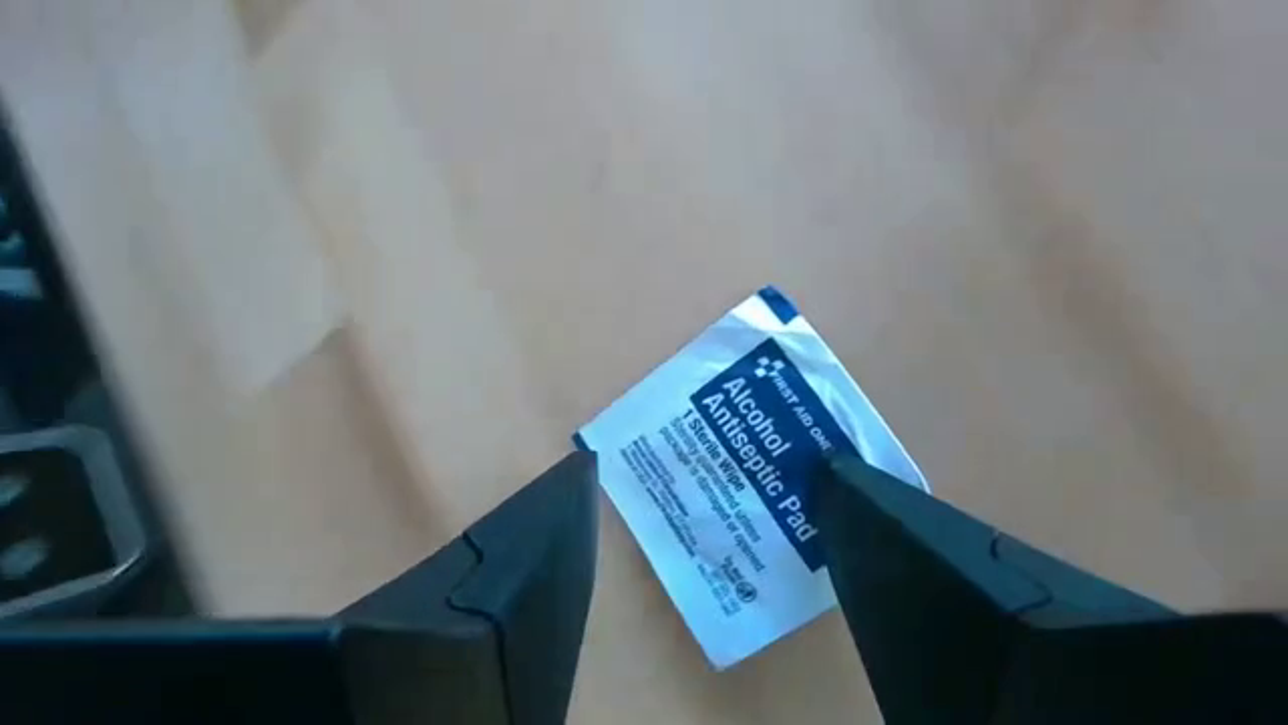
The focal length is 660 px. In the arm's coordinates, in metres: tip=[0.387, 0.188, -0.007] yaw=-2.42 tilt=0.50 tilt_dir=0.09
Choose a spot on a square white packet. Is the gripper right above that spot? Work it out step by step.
Square white packet: at (749, 474)
Where the gripper would land: (718, 473)
Gap right in the picture ≈ 0.006 m
Gap up in the picture ≈ 0.000 m
Picture right, in the arm's axes = (cos(yaw), sin(yaw)) = (cos(-2.42), sin(-2.42)) = (-0.751, -0.661)
Picture up, in the arm's axes = (-sin(yaw), cos(yaw)) = (0.661, -0.751)
Move = gap right × picture right + gap up × picture up = 0.006 × (-0.751, -0.661) + 0.000 × (0.661, -0.751) = (-0.005, -0.004) m
Target = tip + move = (0.387, 0.188) + (-0.005, -0.004) = (0.382, 0.184) m
Distance to move = √((-0.005)² + (-0.004)²) = 0.006 m
Lined up (within 0.02 m)? 0.006 < 0.02, so yes
